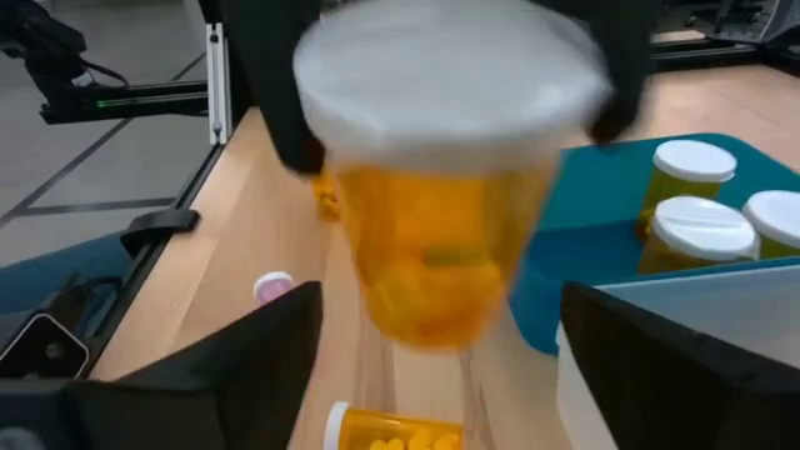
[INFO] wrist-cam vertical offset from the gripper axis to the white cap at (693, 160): up 0.5 centimetres
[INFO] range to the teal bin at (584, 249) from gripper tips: 22.7 centimetres
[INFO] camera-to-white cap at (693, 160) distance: 25.7 centimetres
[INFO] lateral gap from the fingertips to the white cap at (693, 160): right 17.6 centimetres
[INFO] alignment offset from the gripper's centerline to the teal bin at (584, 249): right 12.4 centimetres; down 6.5 centimetres
